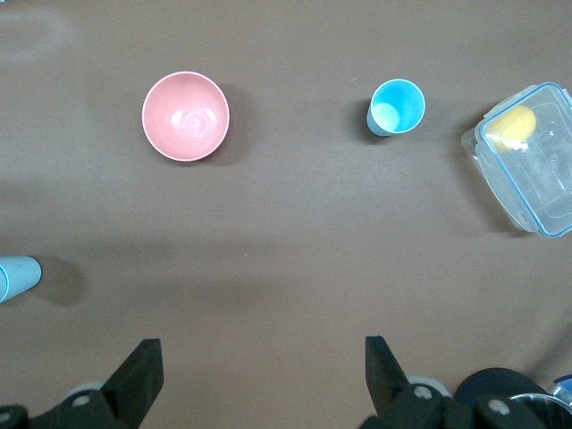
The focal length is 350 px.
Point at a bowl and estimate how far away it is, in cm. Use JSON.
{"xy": [185, 116], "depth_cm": 56.3}
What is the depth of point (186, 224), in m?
0.583
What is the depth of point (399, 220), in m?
0.573
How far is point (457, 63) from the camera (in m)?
0.556
